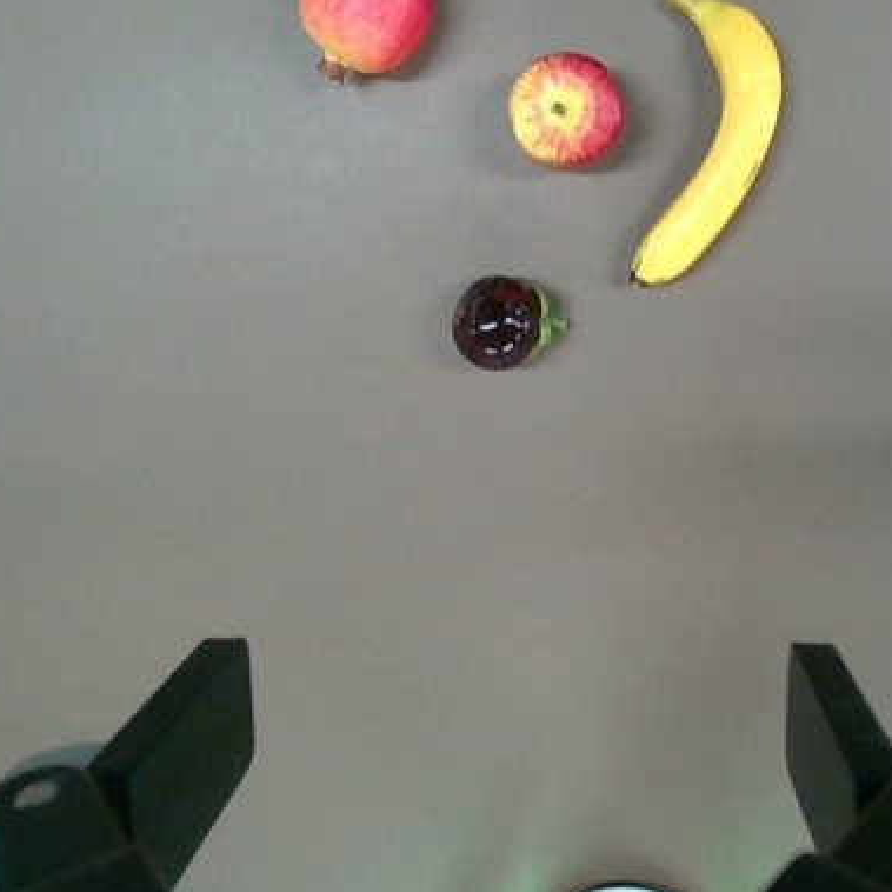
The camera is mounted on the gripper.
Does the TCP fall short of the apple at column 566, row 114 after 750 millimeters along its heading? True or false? false
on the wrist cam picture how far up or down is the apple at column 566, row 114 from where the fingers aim 167 millimeters up
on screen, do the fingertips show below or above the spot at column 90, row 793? above
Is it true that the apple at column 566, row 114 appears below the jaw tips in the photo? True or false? false
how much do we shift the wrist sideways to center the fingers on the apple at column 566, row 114 3 millimeters right
